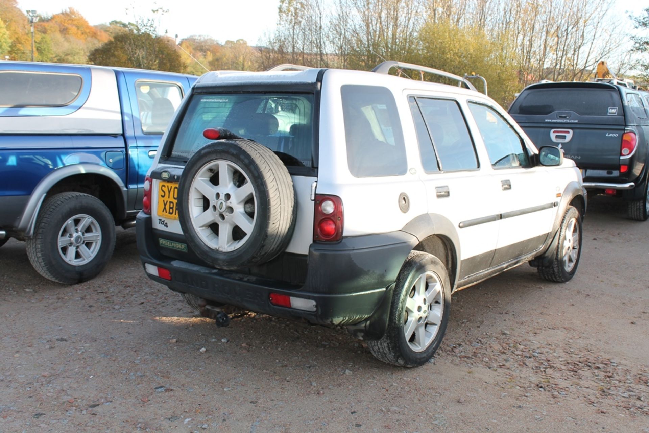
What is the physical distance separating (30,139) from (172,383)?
277 centimetres

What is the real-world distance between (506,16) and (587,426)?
84.3 feet

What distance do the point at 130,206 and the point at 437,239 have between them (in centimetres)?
336

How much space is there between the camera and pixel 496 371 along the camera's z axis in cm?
384

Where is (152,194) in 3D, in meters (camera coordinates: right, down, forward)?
(-1.14, -0.14, 4.02)

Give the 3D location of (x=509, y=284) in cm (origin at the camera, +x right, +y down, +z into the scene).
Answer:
(179, 66, 589)

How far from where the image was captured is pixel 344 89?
3482mm

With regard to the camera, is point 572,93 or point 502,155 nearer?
point 502,155

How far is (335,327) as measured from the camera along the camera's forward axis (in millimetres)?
3643

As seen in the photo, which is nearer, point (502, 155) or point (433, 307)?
point (433, 307)

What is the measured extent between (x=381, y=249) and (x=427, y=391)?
2.94 ft

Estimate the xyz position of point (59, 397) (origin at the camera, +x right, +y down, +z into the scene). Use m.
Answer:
(-1.46, 1.00, 3.35)

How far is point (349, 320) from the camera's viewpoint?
11.0ft

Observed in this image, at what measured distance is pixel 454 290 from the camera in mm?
4258

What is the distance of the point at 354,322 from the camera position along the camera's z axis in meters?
3.43

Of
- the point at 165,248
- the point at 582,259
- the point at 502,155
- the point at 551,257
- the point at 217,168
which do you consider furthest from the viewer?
the point at 582,259

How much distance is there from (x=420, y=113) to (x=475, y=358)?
5.48 feet

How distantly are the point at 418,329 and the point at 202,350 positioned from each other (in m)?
1.44

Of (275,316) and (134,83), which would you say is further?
(134,83)

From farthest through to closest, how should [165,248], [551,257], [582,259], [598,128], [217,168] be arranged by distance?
[598,128] → [582,259] → [551,257] → [165,248] → [217,168]

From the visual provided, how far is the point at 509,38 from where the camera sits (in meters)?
25.1

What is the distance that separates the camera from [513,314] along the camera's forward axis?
498 centimetres

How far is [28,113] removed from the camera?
518 centimetres
